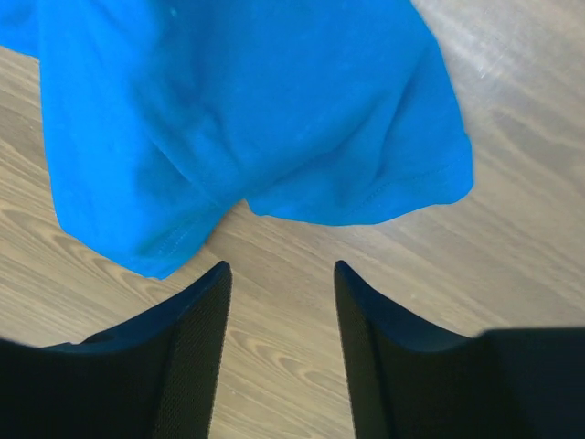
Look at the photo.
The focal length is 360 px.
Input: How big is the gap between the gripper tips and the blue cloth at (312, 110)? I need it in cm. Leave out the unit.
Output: 6.5
